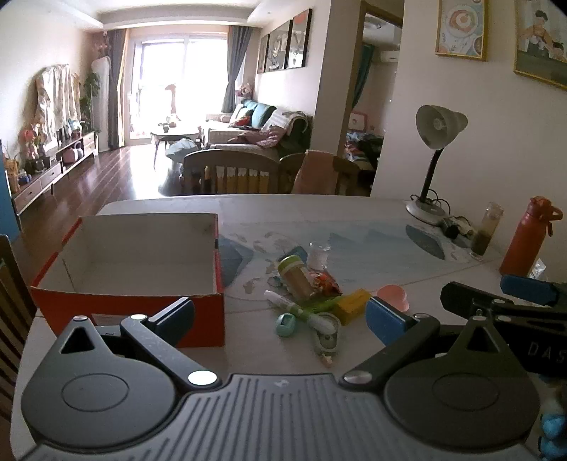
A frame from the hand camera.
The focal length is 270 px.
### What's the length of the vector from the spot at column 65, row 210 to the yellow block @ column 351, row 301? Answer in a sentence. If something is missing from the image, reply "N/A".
It comes to 291.5 centimetres.

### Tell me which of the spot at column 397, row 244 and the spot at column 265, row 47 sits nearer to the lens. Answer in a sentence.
I'd say the spot at column 397, row 244.

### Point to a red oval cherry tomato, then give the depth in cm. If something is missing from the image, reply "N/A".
N/A

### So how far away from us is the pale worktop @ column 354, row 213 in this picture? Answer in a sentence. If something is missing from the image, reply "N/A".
It's about 81.4 centimetres away.

